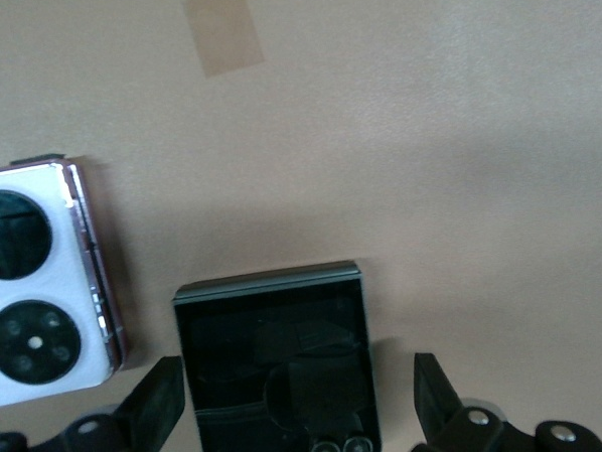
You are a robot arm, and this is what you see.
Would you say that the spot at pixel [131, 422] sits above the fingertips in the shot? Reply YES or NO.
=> NO
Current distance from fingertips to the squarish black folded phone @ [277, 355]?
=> 0.7 inches
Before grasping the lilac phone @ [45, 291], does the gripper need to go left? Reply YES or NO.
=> YES
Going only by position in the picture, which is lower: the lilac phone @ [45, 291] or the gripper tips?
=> the gripper tips
